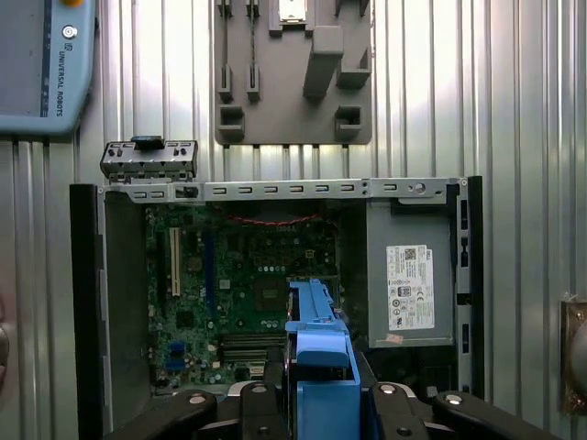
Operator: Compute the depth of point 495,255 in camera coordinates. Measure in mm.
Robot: Estimated at 499mm.
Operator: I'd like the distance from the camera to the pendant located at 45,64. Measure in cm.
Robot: Its depth is about 44.4cm.
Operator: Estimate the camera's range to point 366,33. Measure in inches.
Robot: I'd estimate 19.0in.
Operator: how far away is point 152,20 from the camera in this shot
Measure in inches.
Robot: I'd say 18.9in.
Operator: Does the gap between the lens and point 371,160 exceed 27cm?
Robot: yes
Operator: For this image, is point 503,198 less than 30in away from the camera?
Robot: yes
